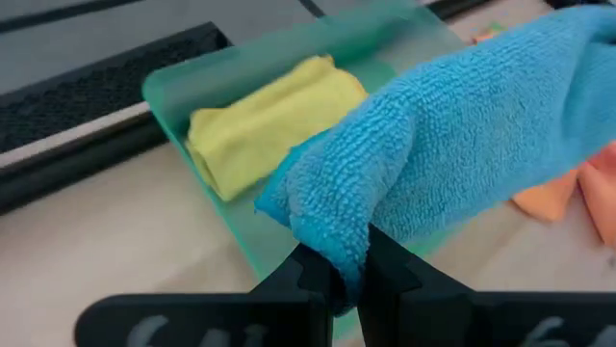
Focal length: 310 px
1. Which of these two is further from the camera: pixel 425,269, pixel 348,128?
pixel 348,128
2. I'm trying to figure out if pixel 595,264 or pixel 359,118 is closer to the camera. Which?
pixel 359,118
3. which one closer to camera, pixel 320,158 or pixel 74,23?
pixel 320,158
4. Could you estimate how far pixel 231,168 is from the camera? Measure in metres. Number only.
0.222
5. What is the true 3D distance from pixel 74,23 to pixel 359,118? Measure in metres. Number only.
1.556
